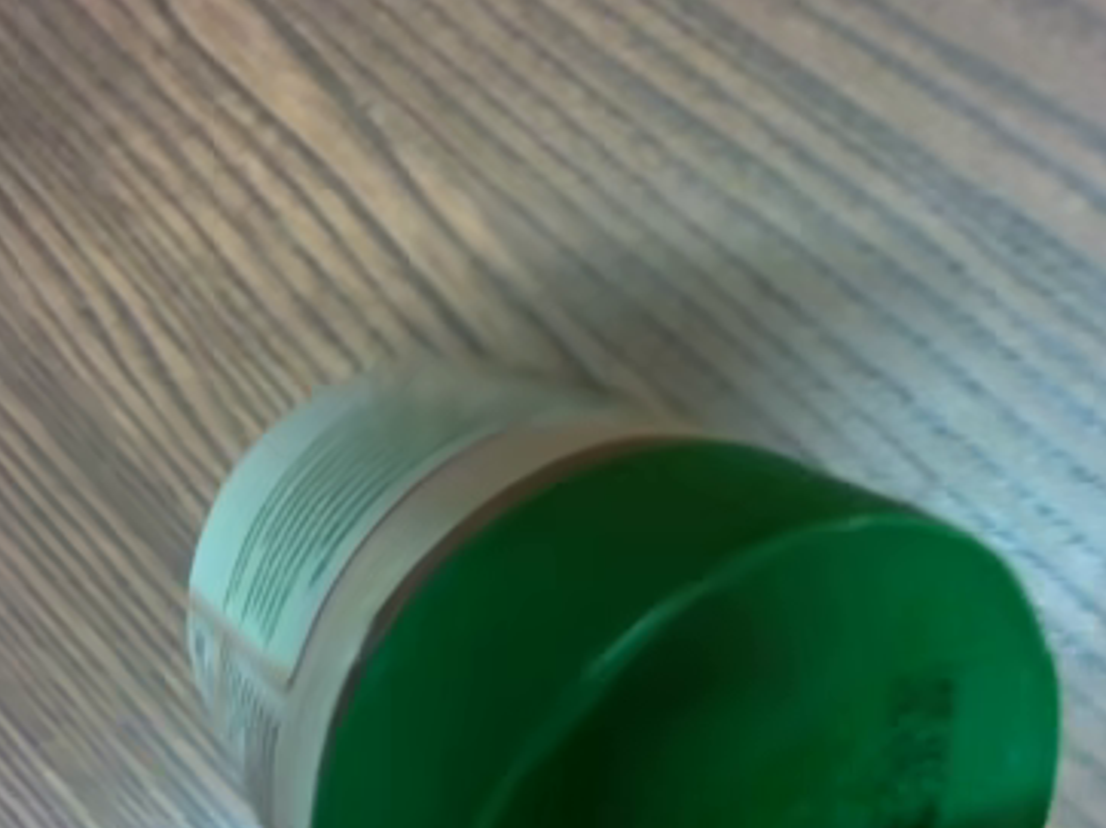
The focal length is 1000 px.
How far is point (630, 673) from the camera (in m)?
0.070
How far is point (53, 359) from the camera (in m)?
0.174
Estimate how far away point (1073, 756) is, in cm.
15.8
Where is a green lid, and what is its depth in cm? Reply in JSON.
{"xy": [698, 743], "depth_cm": 7.4}
